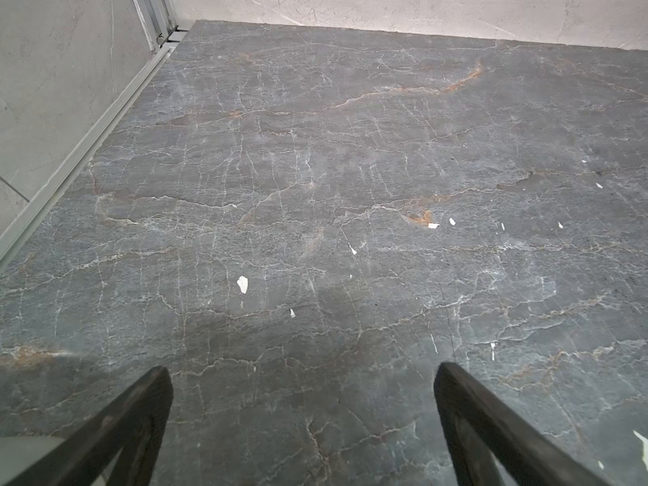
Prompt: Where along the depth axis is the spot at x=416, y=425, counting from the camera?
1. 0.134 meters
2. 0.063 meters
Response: 1. 0.134 meters

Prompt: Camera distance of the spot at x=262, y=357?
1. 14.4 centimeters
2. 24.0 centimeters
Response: 1. 14.4 centimeters

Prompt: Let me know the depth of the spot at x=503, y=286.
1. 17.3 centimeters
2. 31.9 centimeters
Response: 1. 17.3 centimeters

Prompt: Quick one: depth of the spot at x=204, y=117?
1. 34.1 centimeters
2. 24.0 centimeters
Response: 2. 24.0 centimeters

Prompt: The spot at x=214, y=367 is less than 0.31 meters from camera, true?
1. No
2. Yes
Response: 2. Yes

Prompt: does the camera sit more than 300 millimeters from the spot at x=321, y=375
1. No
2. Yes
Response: 1. No

